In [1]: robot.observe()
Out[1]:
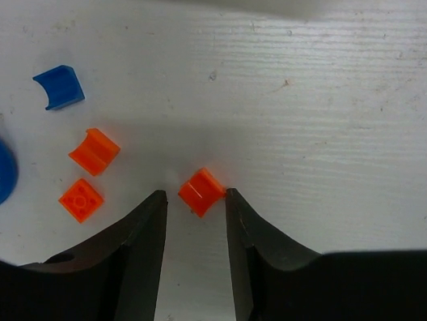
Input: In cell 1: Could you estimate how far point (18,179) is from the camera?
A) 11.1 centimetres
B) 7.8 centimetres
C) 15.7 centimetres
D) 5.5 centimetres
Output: C
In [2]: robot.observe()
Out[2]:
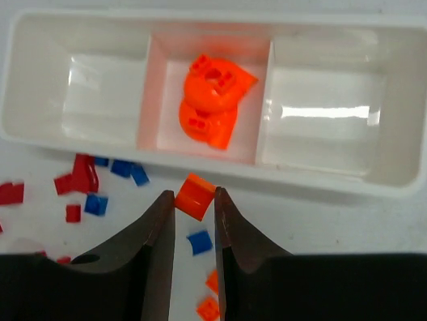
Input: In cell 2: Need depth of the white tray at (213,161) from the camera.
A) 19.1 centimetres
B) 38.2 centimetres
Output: A
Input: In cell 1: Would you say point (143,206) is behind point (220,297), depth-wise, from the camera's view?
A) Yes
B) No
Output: B
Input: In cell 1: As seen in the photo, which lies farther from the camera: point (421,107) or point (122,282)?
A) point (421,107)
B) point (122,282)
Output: A
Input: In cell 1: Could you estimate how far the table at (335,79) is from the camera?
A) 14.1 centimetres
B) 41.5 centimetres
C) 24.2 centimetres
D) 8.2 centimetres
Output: A
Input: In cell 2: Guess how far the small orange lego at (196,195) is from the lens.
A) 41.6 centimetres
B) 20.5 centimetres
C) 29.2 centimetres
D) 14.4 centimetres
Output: D
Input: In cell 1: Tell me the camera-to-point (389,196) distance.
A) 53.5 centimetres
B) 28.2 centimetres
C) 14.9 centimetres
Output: C
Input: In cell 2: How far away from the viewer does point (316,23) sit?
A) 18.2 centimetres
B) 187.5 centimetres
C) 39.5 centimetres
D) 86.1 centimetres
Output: A
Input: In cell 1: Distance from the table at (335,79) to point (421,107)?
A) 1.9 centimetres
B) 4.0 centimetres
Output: B
